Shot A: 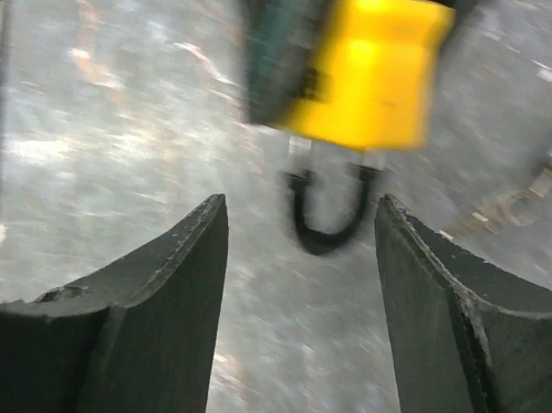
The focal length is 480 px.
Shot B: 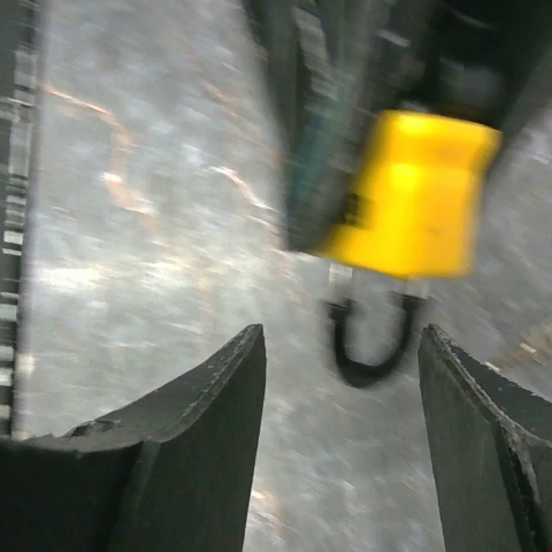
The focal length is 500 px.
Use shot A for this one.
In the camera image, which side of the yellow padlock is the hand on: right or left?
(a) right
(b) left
(b)
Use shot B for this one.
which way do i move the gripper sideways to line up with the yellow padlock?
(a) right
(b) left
(a)
